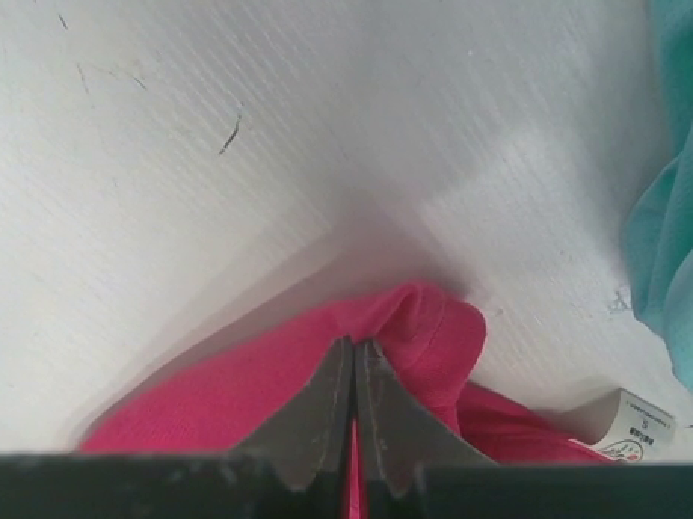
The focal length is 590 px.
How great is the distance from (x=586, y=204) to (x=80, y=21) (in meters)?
0.130

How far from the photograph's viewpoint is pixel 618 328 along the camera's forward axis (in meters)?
0.171

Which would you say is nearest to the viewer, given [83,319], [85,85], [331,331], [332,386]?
[332,386]

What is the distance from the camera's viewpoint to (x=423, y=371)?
0.530 feet

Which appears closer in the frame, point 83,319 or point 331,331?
point 331,331

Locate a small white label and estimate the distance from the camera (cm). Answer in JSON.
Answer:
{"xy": [637, 426], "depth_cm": 18.9}

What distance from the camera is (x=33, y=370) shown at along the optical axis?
0.249 metres

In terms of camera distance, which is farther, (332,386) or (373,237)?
(373,237)

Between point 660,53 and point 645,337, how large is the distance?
0.089 metres

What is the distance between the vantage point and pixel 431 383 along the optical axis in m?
0.164

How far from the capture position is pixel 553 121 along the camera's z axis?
0.441 ft

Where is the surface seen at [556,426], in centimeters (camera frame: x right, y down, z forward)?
(7.4, 5.8, 20.2)

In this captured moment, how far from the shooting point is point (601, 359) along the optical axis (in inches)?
7.12

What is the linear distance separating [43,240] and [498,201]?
0.145m

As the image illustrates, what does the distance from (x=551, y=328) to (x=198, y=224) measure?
0.111 meters

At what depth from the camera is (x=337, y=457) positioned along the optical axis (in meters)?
0.076

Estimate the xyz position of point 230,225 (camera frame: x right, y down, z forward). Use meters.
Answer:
(-0.034, -0.010, 0.174)

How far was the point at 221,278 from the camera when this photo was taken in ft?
0.622
